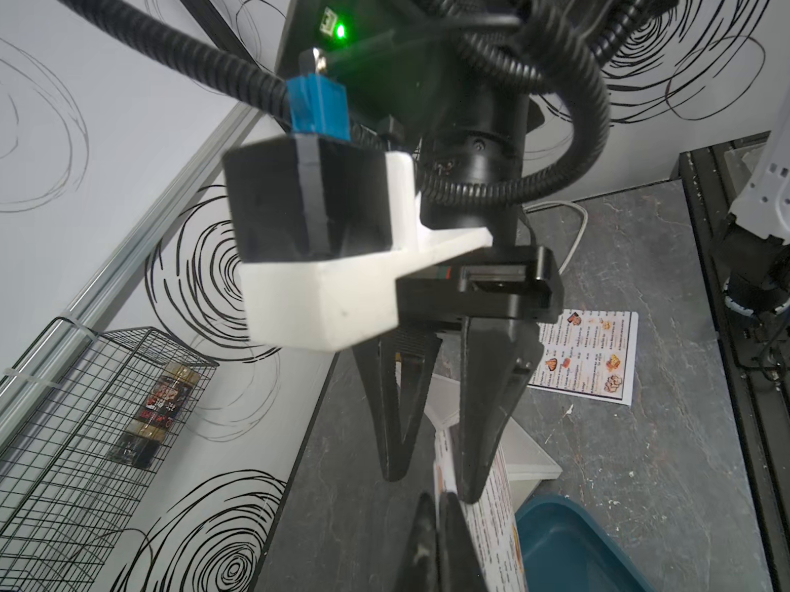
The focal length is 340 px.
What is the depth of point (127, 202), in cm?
51.3
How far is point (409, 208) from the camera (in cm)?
9.4
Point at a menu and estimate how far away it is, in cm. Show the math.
Location: (590, 340)
Edge pixels: (579, 395), (594, 311)
Apparent span = √((594 − 579)² + (395 − 311)²) = 85 px
Physical span ≈ 13.5 cm
Distance from the camera = focal length × physical span ÷ apparent span = 340 × 13.5 ÷ 85 = 54.0 cm
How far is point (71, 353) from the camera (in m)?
0.43
